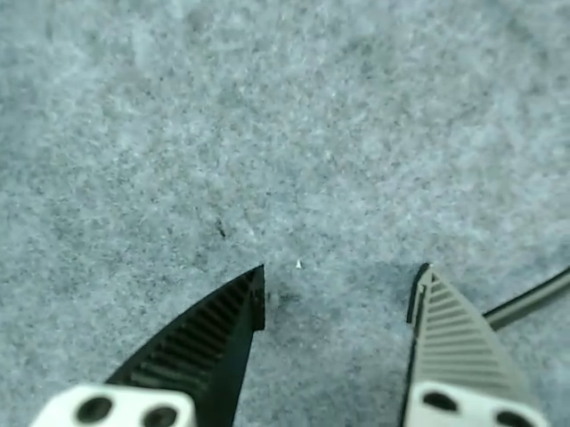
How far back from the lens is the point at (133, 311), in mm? 155 millimeters, roughly.
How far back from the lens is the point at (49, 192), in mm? 148 millimeters, roughly.
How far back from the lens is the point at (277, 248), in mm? 145 millimeters, roughly.
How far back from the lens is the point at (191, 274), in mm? 149 millimeters, roughly.
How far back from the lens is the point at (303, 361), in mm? 154 millimeters, roughly.
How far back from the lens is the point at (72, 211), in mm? 149 millimeters, roughly.
